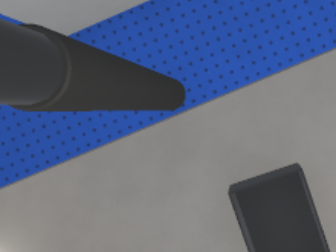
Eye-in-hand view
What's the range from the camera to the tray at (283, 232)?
I'd estimate 17.5 inches.
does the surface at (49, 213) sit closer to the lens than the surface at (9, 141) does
Yep
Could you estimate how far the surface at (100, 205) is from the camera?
Close to 19.1 inches.
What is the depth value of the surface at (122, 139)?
Maybe 18.8 inches.
